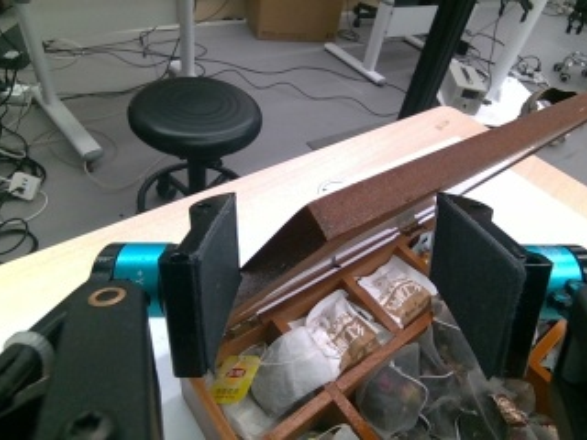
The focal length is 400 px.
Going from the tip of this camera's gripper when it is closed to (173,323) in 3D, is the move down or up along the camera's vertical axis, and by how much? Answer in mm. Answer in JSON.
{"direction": "down", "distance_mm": 19}

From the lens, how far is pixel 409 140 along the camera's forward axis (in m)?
0.582

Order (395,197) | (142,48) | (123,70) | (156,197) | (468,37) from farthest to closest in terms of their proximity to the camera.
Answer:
(468,37)
(142,48)
(123,70)
(156,197)
(395,197)

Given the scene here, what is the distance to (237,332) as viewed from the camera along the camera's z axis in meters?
0.250

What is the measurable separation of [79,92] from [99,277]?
1.915 metres

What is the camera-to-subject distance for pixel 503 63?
1816mm

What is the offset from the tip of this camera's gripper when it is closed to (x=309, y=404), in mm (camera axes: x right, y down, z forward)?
(-3, 103, 114)

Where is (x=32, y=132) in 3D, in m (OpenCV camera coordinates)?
(-0.959, -0.320, 1.470)

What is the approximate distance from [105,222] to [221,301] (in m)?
1.266

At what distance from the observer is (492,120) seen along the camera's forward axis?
183.9cm

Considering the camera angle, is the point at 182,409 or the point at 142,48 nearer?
the point at 182,409

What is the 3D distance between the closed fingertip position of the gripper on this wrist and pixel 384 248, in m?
0.211

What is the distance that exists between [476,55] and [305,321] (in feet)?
8.945

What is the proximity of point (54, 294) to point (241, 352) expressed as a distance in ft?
0.587

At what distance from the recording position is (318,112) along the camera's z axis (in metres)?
1.813

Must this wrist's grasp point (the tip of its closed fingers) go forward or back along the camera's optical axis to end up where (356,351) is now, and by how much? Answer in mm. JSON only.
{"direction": "forward", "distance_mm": 149}

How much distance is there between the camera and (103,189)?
4.326 feet

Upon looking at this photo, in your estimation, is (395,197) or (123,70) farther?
(123,70)

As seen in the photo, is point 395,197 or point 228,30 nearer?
point 395,197

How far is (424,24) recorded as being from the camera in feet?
6.636

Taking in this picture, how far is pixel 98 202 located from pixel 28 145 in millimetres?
401

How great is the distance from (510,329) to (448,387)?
0.665 feet

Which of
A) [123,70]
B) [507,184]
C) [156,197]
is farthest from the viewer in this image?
[123,70]

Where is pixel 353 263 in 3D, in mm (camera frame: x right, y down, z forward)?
(45, 33, 302)

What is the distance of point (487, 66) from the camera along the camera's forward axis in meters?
2.386

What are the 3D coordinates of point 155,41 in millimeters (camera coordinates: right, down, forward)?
(-735, -951, 2121)

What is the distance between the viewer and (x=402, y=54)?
97.48 inches
